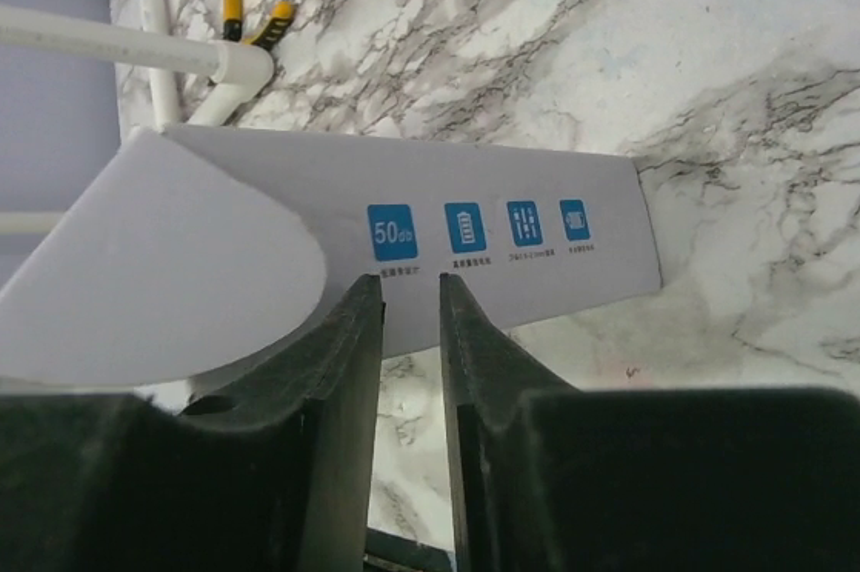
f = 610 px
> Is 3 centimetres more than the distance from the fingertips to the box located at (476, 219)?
no
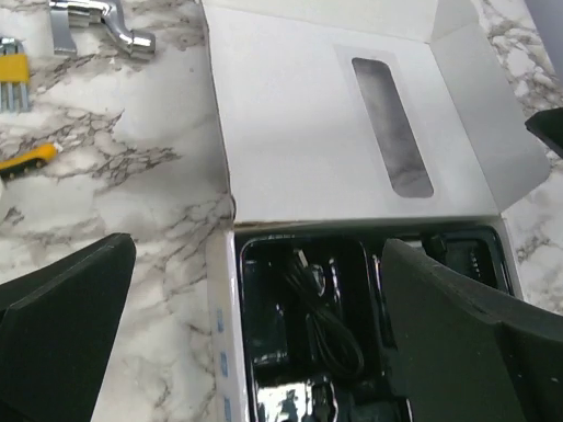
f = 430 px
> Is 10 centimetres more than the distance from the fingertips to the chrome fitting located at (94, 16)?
no
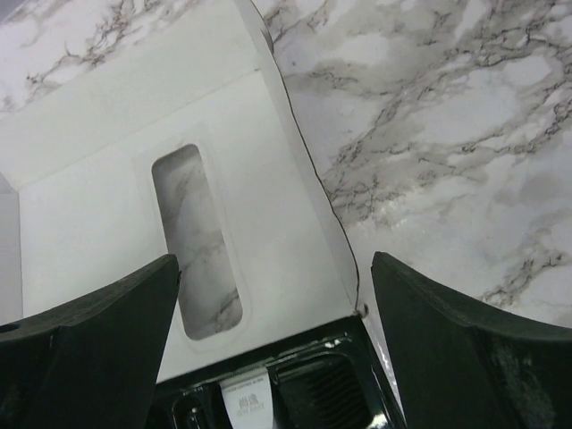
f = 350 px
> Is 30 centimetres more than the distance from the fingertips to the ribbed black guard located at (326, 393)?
yes
